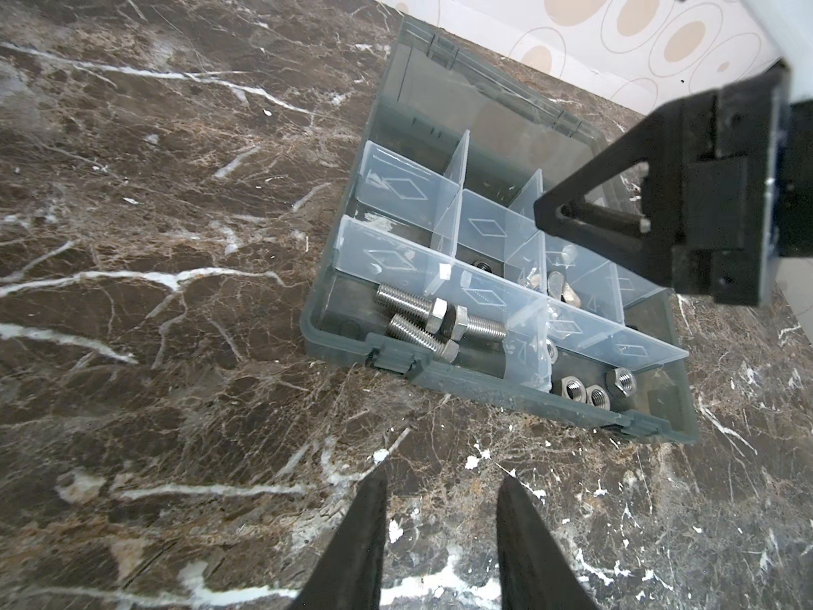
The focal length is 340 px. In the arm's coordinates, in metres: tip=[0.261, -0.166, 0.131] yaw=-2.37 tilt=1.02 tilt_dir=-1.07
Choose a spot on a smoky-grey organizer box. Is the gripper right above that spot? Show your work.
Smoky-grey organizer box: at (466, 138)
Going straight down, the gripper lands at: (348, 504)
Error right in the picture: about 0.052 m
Error up in the picture: about 0.243 m
Picture right, in the arm's axes = (cos(yaw), sin(yaw)) = (cos(-2.37), sin(-2.37)) = (-0.717, -0.697)
Picture up, in the arm's axes = (-sin(yaw), cos(yaw)) = (0.697, -0.717)
Move = error right * picture right + error up * picture up = 0.052 * (-0.717, -0.697) + 0.243 * (0.697, -0.717) = (0.132, -0.210) m
Target = tip + move = (0.261, -0.166) + (0.132, -0.210) = (0.393, -0.376) m
Length of the move = sqrt(0.132^2 + (-0.210)^2) = 0.248 m
Lined up (within 0.02 m)? 0.248 >= 0.02, so no
